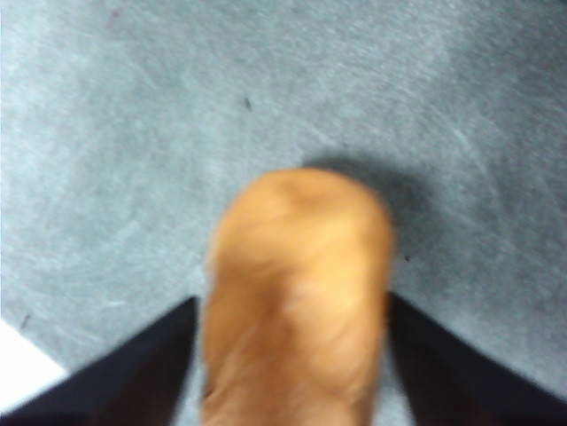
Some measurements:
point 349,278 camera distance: 9.3 cm
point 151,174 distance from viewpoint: 15.8 cm
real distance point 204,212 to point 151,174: 2.7 cm
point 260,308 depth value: 9.5 cm
